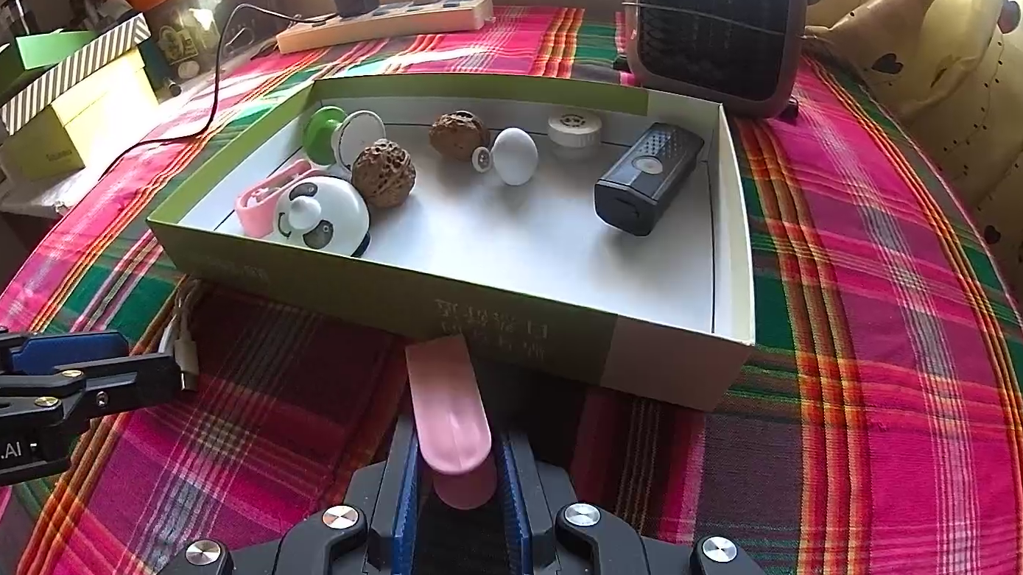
**If a robot cleared objects in order of distance from the camera, nearest first, would the pink clip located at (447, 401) be cleared before the power strip?
A: yes B: no**
A

**If the gripper always grabs whichever remaining object is closest to the camera, would it grab the pink clip later than the power strip?
A: no B: yes**
A

